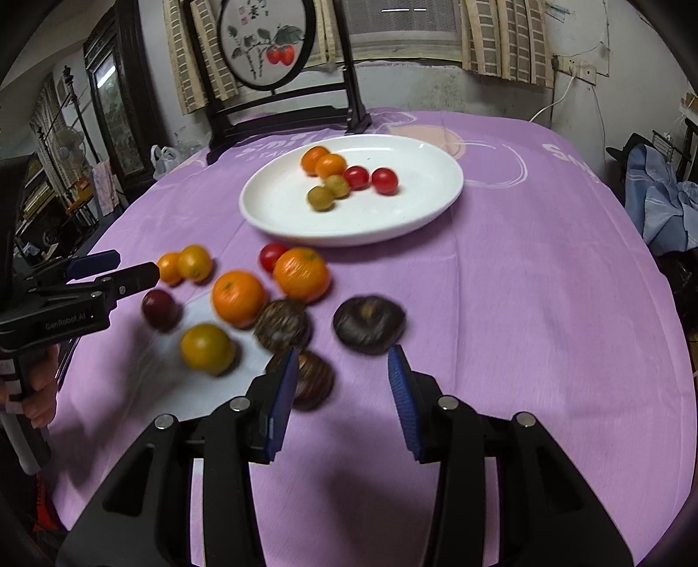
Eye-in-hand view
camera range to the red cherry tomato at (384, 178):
0.270 metres.
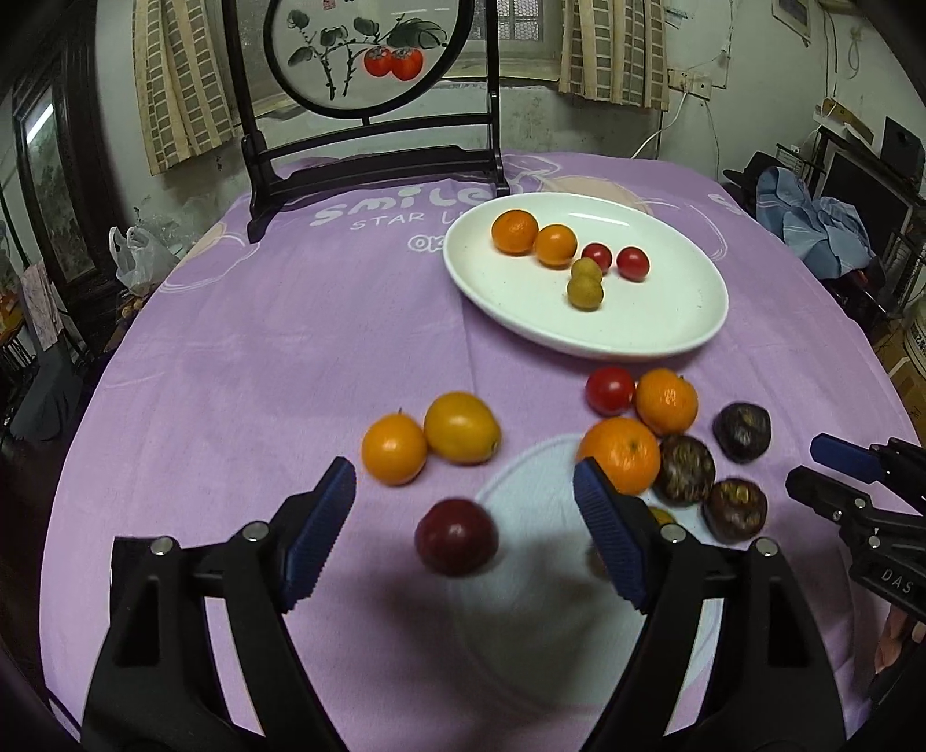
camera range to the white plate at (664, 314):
0.261 metres.
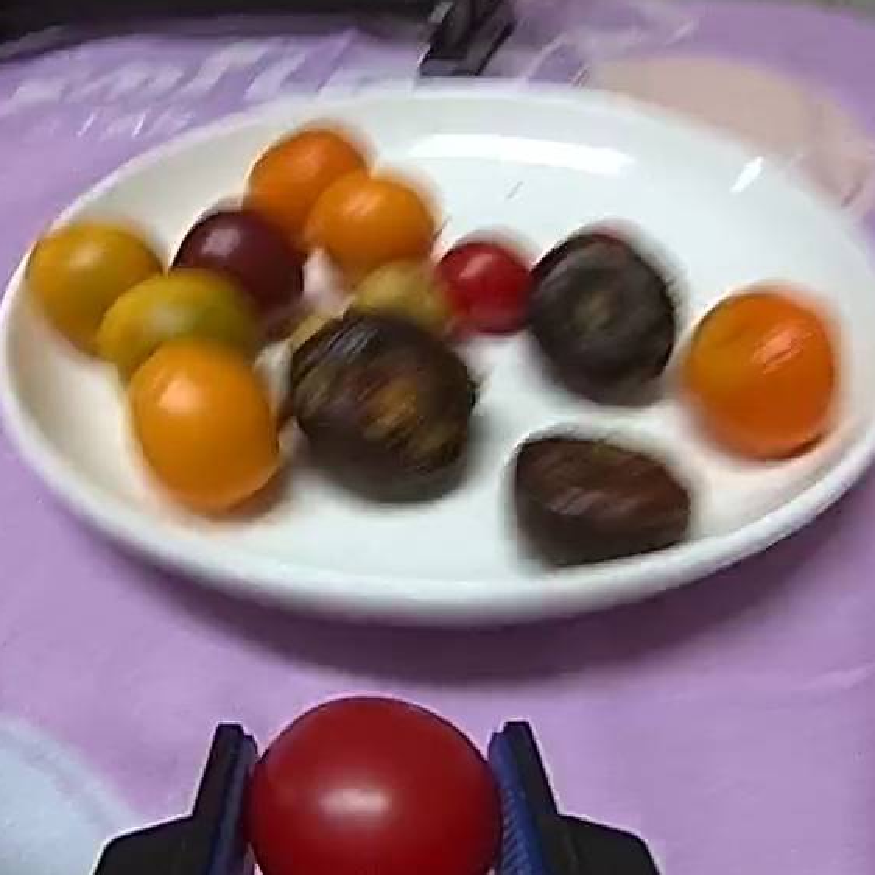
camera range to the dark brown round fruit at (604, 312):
0.229 metres.
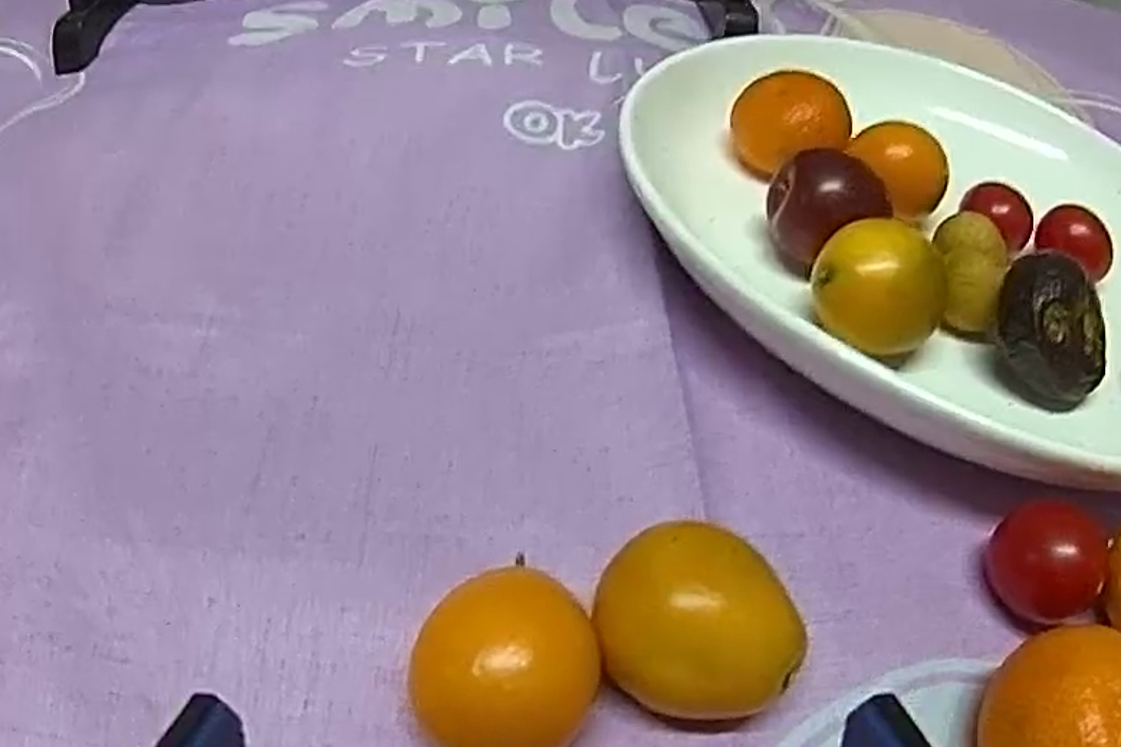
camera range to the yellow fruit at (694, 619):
0.154 metres.
